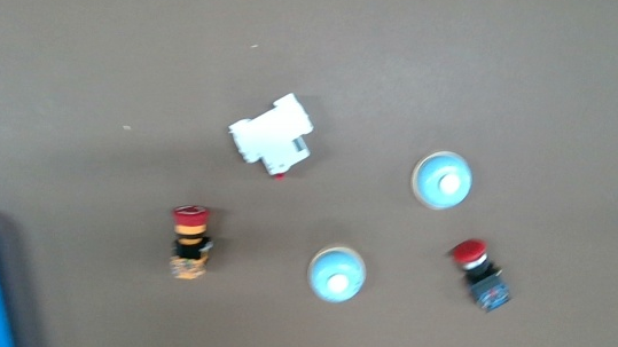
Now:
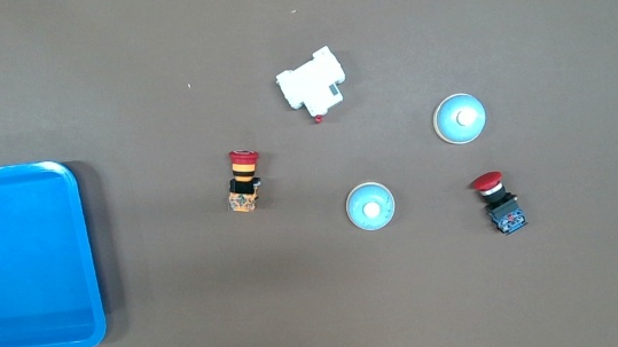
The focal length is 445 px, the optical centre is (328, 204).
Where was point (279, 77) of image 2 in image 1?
[234, 127]
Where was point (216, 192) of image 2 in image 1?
[157, 253]
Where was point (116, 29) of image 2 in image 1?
[37, 55]
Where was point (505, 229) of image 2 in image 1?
[486, 304]
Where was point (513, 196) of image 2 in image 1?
[497, 269]
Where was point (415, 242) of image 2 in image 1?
[386, 313]
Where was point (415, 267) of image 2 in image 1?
[385, 340]
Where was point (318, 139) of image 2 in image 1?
[278, 195]
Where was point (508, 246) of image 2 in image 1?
[489, 323]
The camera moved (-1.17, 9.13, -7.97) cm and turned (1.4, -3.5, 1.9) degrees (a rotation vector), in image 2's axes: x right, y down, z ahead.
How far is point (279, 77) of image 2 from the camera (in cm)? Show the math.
In image 1: (234, 127)
Lens distortion: small
Without the rotation = (234, 127) rotated by (-1.4, 3.5, -1.9) degrees = (260, 142)
Disparity in y = 142 − 77 = 65 px
Pixels from centre = 142 − 204 = -62 px
Depth = (focal length × move down − pixels from centre × move ahead) / disparity = (445 × 9.13 − (-62) × (-7.97)) / 65 = (4062.85 − 494.14) / 65 = 3568.71 / 65 = 54.9 cm
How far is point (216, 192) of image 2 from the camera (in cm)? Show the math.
In image 1: (157, 253)
Lens distortion: small
Without the rotation = (157, 253) rotated by (-1.4, 3.5, -1.9) degrees = (189, 268)
Disparity in y = 268 − 192 = 76 px
Pixels from centre = 268 − 204 = 64 px
Depth = (focal length × move down − pixels from centre × move ahead) / disparity = (445 × 9.13 − 64 × (-7.97)) / 76 = (4062.85 − (-510.08)) / 76 = 4572.93 / 76 = 60.2 cm
